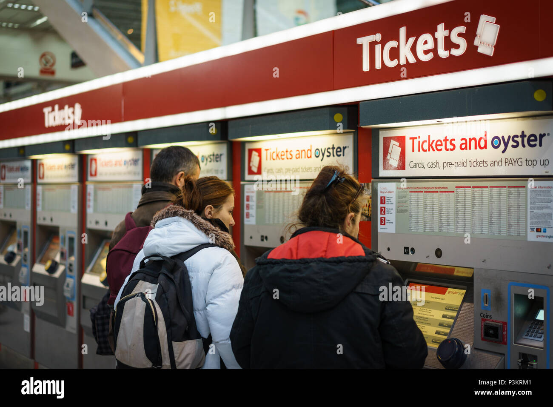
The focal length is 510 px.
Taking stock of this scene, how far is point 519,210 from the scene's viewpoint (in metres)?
2.10

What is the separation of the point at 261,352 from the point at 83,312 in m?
3.58

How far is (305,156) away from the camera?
2945mm

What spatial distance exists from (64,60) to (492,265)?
5.66m

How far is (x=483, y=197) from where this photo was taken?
2.21m

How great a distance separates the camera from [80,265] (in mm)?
4754

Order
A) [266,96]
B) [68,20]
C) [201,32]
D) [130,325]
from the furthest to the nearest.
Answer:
1. [68,20]
2. [201,32]
3. [266,96]
4. [130,325]

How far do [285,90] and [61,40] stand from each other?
445 cm

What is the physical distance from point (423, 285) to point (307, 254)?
1198 millimetres

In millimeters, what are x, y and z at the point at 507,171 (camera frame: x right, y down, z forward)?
(956, -133, 2133)

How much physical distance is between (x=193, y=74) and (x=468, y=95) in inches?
73.1

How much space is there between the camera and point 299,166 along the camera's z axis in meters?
2.97

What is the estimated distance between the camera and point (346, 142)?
2.73m

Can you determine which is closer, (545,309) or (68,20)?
(545,309)

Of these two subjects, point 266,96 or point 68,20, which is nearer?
point 266,96

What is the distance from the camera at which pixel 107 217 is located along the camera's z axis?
448 cm

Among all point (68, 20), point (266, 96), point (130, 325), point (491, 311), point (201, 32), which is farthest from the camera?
point (68, 20)

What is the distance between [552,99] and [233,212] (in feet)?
6.58

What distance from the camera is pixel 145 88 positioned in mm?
3697

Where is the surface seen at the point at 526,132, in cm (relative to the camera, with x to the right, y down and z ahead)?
(101, -29, 207)

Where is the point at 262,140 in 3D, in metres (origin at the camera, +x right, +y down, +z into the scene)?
(-0.09, -0.39, 3.19)

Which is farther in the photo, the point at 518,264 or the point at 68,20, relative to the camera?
the point at 68,20

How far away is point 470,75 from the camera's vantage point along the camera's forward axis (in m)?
2.07
